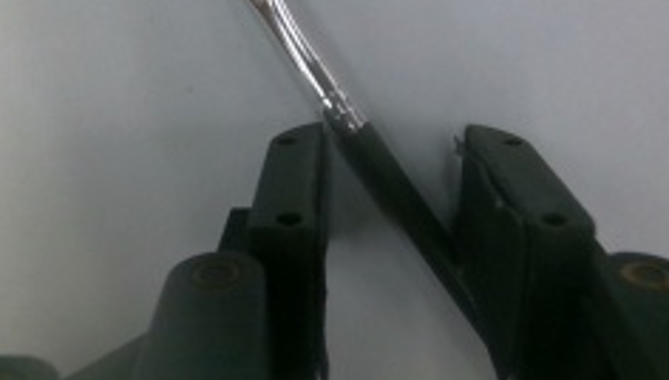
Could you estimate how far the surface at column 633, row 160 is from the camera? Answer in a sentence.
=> From the lens, the surface at column 633, row 160 is about 10.6 cm away.
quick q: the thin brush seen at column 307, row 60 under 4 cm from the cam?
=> No.
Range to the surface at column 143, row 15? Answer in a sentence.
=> The surface at column 143, row 15 has a depth from the camera of 10.3 cm.
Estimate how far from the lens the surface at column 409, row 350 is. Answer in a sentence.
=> The camera is separated from the surface at column 409, row 350 by 11.7 cm.
